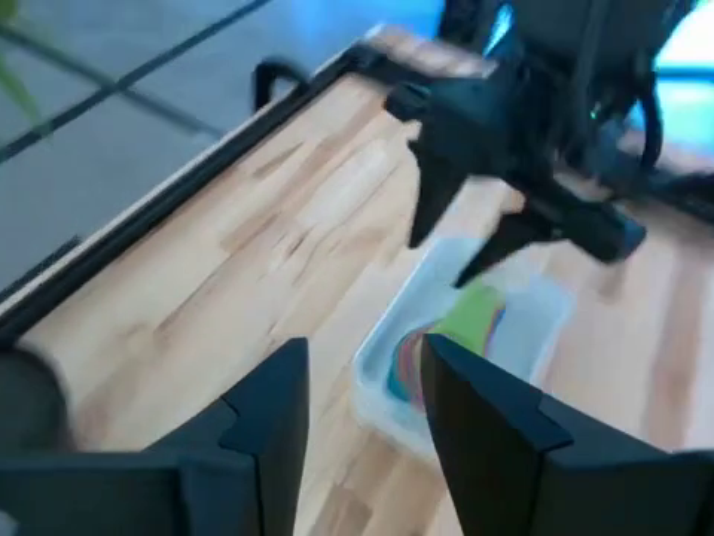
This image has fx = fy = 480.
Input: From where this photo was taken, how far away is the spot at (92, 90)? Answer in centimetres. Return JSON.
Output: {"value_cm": 210.4}
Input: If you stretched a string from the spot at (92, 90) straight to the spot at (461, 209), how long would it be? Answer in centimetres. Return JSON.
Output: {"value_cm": 210.1}
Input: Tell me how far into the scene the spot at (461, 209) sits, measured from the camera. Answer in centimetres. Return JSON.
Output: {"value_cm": 66.7}
